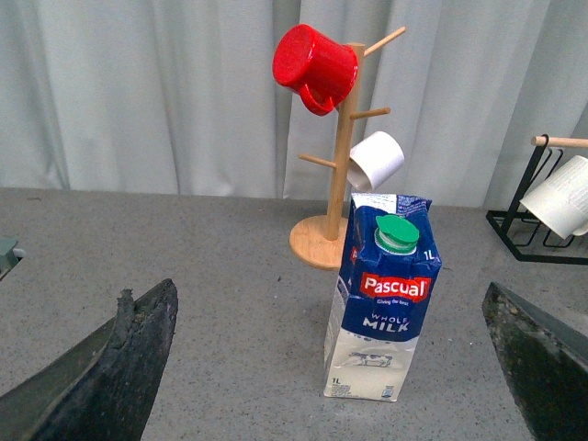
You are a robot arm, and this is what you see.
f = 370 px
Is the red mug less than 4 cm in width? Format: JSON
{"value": false}
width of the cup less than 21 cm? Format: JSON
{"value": true}
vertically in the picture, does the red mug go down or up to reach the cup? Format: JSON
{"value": "down"}
